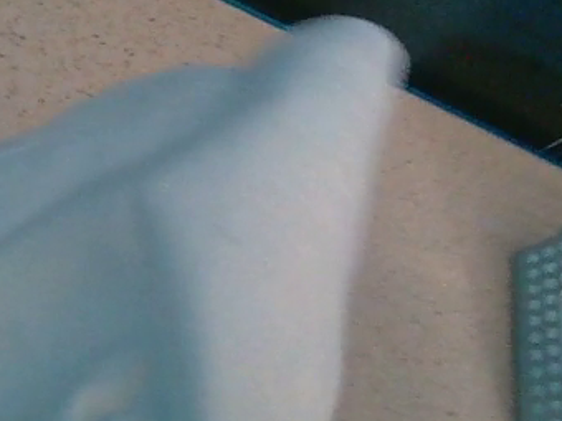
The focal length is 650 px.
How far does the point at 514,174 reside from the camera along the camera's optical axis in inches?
26.04

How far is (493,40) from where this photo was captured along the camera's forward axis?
59.3 centimetres

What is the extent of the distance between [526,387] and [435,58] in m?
0.292

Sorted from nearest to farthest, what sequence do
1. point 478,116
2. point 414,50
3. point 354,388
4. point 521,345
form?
point 354,388
point 521,345
point 414,50
point 478,116

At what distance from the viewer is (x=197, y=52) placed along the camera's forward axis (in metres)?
0.489

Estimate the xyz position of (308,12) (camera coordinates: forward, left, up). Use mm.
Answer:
(569, -20, 165)

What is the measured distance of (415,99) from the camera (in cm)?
61.8

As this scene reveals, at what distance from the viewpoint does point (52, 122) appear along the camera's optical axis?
1.297 feet

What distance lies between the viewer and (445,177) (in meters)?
0.599

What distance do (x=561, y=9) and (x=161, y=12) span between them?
0.316 m

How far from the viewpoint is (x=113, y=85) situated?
17.09 inches

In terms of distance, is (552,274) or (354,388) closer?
(354,388)

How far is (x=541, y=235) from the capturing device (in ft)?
2.126

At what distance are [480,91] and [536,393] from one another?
0.282 meters

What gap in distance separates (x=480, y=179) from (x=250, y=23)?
0.256 metres

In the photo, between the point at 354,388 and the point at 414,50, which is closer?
the point at 354,388

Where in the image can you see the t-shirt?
[131, 317]

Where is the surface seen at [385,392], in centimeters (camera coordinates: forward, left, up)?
(46.7, -7.5, -13.1)
